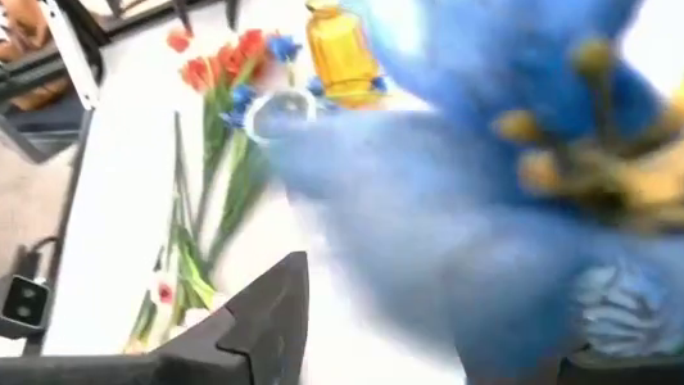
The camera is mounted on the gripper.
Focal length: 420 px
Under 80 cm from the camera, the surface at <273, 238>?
yes
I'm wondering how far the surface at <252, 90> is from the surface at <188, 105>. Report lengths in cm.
9.6 cm
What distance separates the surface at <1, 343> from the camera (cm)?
38.9 cm
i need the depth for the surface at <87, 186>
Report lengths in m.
0.480 m
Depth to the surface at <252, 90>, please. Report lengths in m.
0.479 m
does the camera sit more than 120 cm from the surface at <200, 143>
no
